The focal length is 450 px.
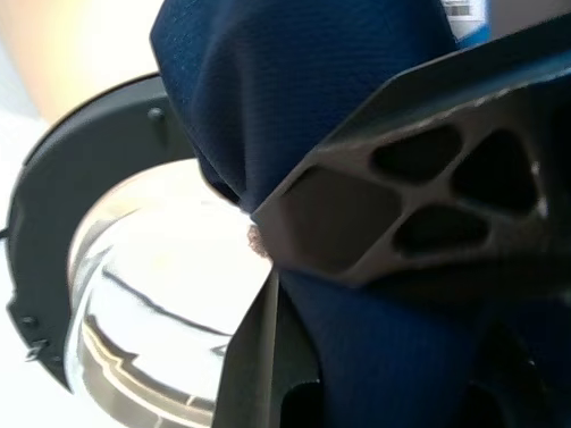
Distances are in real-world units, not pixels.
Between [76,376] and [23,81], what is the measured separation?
537 millimetres

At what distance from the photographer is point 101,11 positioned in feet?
1.50

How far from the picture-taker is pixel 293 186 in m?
0.07

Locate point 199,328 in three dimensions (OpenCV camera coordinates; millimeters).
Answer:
(-62, 83, 329)

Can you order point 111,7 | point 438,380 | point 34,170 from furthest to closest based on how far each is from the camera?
point 111,7 → point 34,170 → point 438,380

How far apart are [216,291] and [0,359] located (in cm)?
106.3

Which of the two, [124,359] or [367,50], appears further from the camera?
[124,359]

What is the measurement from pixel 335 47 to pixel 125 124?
23.8cm

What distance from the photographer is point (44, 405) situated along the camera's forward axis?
3.145ft

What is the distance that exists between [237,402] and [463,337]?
36mm

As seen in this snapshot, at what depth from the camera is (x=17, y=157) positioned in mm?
975

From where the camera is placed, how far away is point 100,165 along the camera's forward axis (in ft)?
0.96

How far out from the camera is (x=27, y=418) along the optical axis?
37.04 inches

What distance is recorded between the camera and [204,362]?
34.0 cm

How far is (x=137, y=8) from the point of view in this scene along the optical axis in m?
0.42

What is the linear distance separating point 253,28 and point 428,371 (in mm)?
60

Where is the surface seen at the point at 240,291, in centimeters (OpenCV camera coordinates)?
(-3.0, 5.3, 31.0)

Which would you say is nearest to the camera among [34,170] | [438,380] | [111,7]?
[438,380]

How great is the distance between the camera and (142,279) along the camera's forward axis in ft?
1.05

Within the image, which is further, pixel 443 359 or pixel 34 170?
pixel 34 170

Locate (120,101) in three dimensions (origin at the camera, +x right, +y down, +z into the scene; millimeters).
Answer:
(-101, -70, 279)

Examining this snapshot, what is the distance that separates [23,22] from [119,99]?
0.41 metres

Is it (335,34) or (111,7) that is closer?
(335,34)
